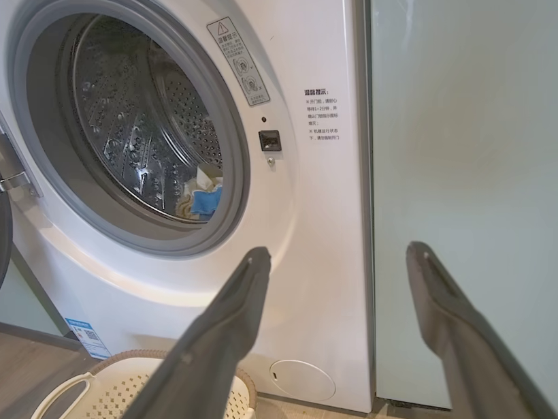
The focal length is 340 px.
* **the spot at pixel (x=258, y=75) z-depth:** 31.8 centimeters
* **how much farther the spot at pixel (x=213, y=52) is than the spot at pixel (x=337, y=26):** 6.7 centimeters
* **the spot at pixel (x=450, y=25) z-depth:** 22.6 centimeters
